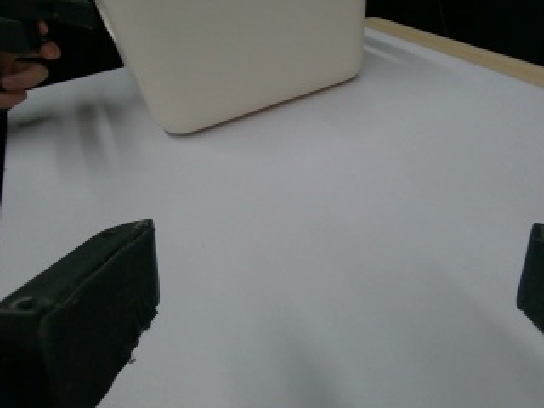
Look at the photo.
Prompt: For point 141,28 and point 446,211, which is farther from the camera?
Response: point 141,28

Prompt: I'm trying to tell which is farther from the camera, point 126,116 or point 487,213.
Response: point 126,116

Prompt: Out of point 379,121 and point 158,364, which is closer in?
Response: point 158,364

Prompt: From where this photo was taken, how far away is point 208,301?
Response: roughly 22.1 cm

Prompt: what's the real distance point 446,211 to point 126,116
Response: roughly 35.8 cm

